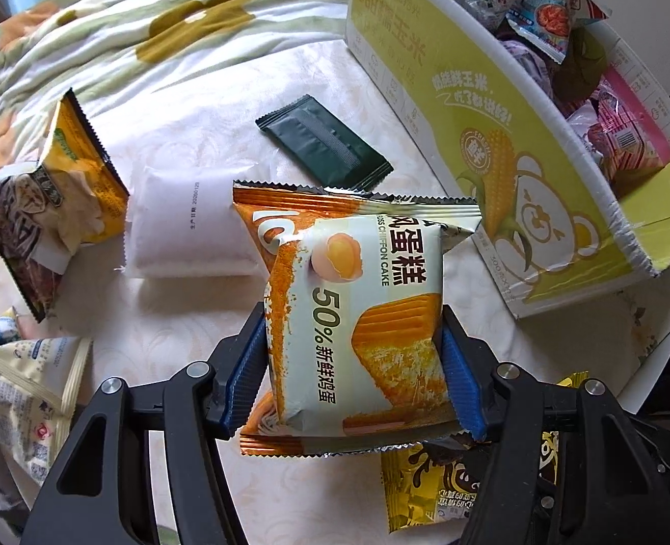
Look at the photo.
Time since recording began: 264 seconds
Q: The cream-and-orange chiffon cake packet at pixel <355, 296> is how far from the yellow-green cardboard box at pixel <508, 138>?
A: 115 mm
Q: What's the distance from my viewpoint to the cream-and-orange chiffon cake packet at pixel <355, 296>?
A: 98 mm
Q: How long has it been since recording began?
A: It has been 264 seconds since recording began.
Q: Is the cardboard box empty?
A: No, the cardboard box has several packets in it.
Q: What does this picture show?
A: A black gripper with blue pads holds a chiffon cake packet above a pale surface scattered with other snack packets, with an open cardboard box of snacks and patterned bedding behind.
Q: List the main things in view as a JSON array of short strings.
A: ["chiffon cake packet", "black and blue gripper jaws", "dark green packet", "white packet", "yellow and brown snack packet", "cream packet with small print", "yellow and black packet", "yellow-green cardboard box with packets inside", "patterned bedding"]
